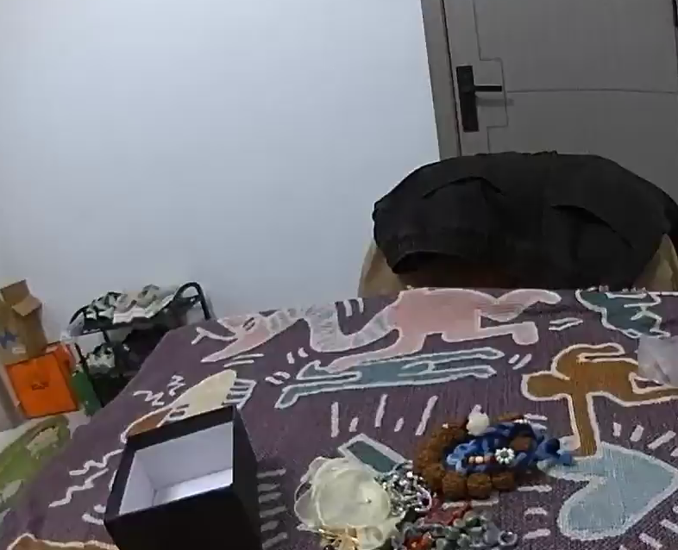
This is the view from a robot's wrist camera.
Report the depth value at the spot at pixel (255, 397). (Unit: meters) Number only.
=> 0.56
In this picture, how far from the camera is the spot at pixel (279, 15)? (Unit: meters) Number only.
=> 1.79
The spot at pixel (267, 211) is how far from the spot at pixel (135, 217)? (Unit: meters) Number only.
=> 0.61
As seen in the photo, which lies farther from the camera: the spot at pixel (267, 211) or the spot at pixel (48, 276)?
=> spot at pixel (48, 276)
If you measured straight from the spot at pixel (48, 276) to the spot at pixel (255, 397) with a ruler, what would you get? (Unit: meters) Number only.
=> 2.27
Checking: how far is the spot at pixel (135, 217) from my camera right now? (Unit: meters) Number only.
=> 2.16
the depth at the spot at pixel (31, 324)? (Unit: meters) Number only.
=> 2.42
